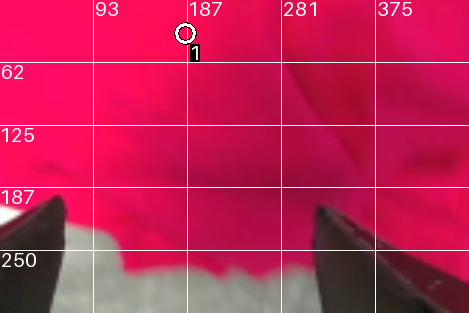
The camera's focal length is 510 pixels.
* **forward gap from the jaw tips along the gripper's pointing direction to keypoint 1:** 4.6in.
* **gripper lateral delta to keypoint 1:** 0.3in left.
